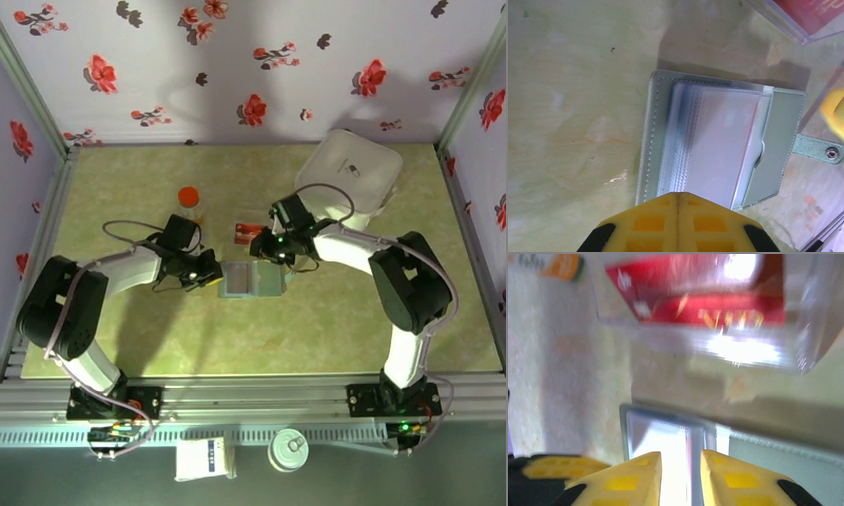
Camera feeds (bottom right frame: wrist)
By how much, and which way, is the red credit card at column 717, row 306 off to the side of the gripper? It comes to 0.015 metres right.
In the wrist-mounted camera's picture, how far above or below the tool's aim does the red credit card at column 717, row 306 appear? About 0.064 metres up.
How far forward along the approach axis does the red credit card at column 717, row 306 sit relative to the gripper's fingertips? Approx. 0.023 metres.
